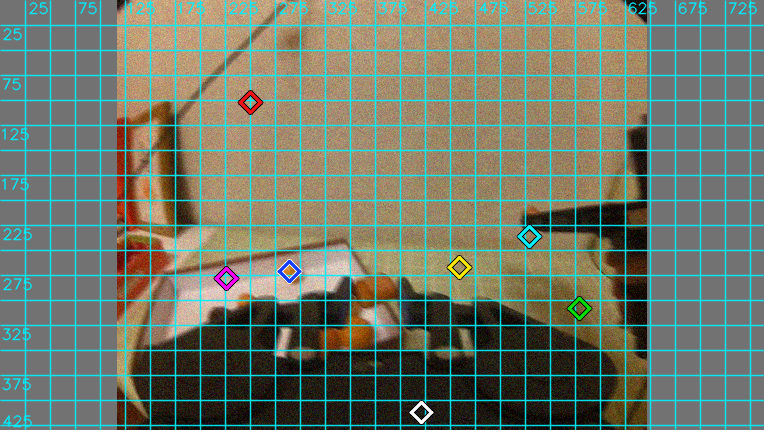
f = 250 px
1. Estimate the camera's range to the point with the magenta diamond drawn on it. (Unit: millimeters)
341
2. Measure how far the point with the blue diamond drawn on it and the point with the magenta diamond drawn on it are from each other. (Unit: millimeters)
114
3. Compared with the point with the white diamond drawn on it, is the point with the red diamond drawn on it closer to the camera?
No
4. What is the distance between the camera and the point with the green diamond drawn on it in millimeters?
280
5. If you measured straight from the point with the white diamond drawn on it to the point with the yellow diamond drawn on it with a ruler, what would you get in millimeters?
384
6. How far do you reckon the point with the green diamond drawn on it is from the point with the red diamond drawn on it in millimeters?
703
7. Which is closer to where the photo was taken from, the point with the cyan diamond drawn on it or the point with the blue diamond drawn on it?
point with the blue diamond drawn on it
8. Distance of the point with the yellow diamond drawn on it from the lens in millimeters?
401
